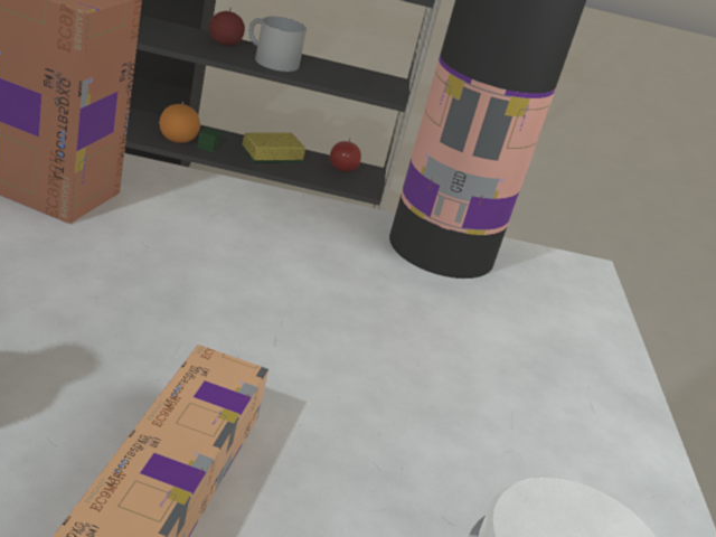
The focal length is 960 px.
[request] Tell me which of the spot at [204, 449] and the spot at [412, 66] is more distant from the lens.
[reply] spot at [412, 66]
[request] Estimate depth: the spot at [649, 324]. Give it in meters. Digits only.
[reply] 2.200
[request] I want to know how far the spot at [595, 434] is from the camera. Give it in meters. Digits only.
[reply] 0.616
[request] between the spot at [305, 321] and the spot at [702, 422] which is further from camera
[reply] spot at [702, 422]
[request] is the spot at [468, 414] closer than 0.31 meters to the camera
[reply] No
